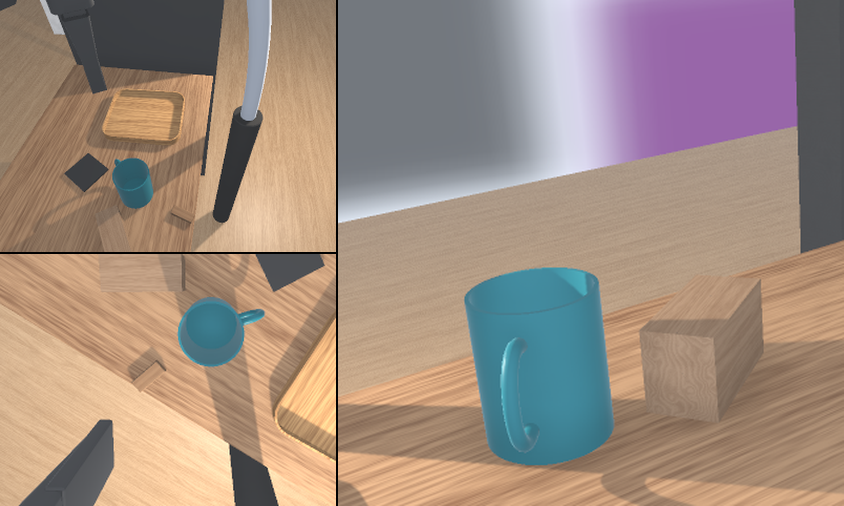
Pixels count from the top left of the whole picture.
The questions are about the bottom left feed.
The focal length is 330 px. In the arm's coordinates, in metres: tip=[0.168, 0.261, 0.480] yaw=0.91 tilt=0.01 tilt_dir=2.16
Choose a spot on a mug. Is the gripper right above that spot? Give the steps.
Mug: at (214, 330)
Spot straight below the gripper: (218, 321)
Error right in the image ≈ -0.005 m
Error up in the image ≈ -0.016 m
Image right, in the arm's axes = (cos(yaw), sin(yaw)) = (cos(0.91), sin(0.91)) = (0.614, 0.790)
Image up, in the arm's axes = (-sin(yaw), cos(yaw)) = (-0.790, 0.614)
Move = error right * image right + error up * image up = -0.005 * (0.614, 0.790) + (-0.016) * (-0.790, 0.614) = (0.010, -0.014) m
Target = tip + move = (0.168, 0.261) + (0.010, -0.014) = (0.178, 0.247) m
Length of the move = sqrt(0.010^2 + (-0.014)^2) = 0.017 m
Lined up (within 0.02 m)? 0.017 < 0.02, so yes
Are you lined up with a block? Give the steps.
Block: at (143, 272)
Spot straight below the gripper: (218, 321)
Error right in the image ≈ -0.106 m
Error up in the image ≈ 0.072 m
Image right, in the arm's axes = (cos(yaw), sin(yaw)) = (cos(0.91), sin(0.91)) = (0.614, 0.790)
Image up, in the arm's axes = (-sin(yaw), cos(yaw)) = (-0.790, 0.614)
Move = error right * image right + error up * image up = -0.106 * (0.614, 0.790) + 0.072 * (-0.790, 0.614) = (-0.122, -0.040) m
Target = tip + move = (0.168, 0.261) + (-0.122, -0.040) = (0.046, 0.221) m
Length of the move = sqrt((-0.122)^2 + (-0.040)^2) = 0.128 m
Lined up (within 0.02 m)? 0.128 >= 0.02, so no
